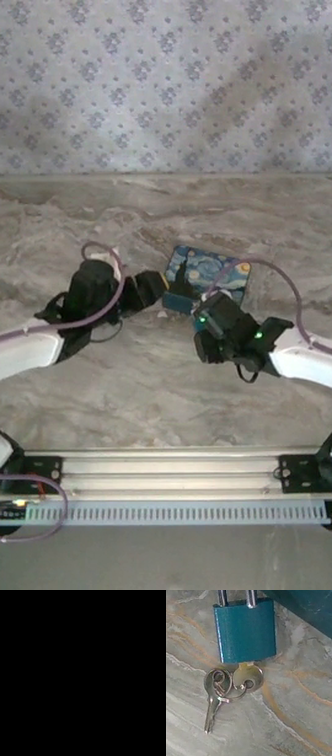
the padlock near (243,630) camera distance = 13.2 cm
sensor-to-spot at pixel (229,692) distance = 15.0 cm
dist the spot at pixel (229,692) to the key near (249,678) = 1.2 cm
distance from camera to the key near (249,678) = 15.0 cm
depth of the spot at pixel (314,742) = 14.5 cm
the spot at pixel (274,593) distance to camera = 14.4 cm
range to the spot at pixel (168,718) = 15.1 cm
